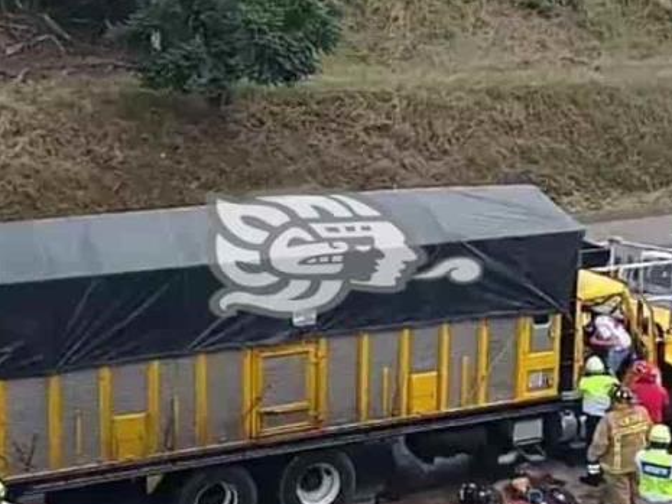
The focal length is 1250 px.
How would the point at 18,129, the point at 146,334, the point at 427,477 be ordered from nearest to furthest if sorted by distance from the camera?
1. the point at 146,334
2. the point at 427,477
3. the point at 18,129

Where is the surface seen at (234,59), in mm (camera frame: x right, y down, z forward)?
(-2199, -4177, 27215)

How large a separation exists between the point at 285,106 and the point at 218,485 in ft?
64.2

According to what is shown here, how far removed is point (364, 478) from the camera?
13.3 meters

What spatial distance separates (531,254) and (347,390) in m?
2.36

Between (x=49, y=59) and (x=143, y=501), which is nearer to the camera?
(x=143, y=501)

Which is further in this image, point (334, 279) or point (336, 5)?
point (336, 5)

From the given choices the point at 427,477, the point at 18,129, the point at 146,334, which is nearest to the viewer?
the point at 146,334

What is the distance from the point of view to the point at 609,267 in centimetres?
1546

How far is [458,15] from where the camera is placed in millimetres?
39918

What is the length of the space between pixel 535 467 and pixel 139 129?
16.9 meters

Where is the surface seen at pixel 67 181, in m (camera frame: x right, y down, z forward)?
(-5.71, -1.50, 26.61)

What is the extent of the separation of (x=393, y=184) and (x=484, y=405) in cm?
1773

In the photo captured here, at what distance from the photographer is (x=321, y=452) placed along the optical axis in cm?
1206

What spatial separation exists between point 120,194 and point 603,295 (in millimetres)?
15200

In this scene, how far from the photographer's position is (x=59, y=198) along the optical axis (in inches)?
1036

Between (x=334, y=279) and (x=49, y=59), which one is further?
(x=49, y=59)

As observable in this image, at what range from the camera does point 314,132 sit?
30.4 metres

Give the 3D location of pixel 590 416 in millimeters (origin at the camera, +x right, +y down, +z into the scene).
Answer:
(2653, 1718, 13041)

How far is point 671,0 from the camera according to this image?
4441 cm

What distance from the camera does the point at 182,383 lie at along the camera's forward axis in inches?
451

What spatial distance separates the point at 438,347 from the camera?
12.4 m

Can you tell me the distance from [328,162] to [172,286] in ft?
61.9
